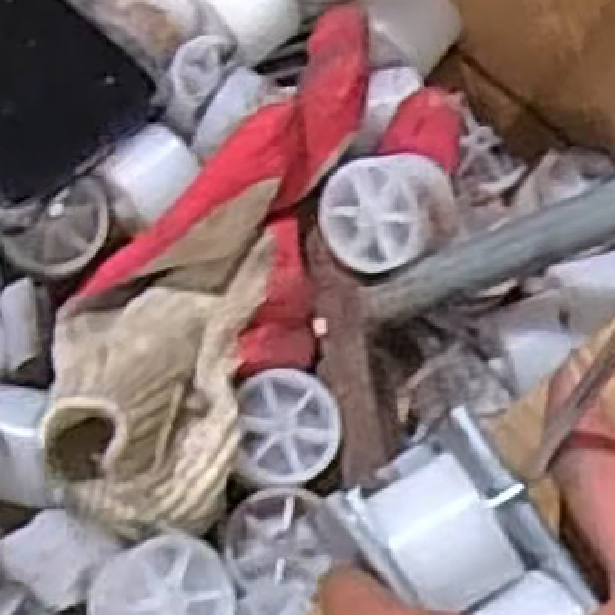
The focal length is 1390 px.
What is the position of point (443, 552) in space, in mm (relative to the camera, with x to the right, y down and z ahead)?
(32, 58, 339)

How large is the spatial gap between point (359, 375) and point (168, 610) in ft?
0.313

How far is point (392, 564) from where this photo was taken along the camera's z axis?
341 millimetres

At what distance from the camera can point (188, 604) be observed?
1.258 feet

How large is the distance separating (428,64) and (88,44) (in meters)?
0.114

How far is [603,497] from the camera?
0.323 metres

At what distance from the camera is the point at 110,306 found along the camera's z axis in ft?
1.481

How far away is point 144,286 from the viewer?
1.473 ft

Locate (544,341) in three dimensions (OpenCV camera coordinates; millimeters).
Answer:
(72, 10, 428)

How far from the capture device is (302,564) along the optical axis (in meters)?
0.418

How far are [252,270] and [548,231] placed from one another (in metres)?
0.094

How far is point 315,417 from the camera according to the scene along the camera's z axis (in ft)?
1.411

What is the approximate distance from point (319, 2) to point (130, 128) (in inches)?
3.00

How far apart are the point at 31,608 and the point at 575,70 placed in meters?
0.229

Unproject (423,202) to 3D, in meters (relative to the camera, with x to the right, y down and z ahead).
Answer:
(0.035, -0.032, 0.419)

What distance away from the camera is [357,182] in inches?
16.68

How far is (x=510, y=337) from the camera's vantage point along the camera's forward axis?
0.432 metres
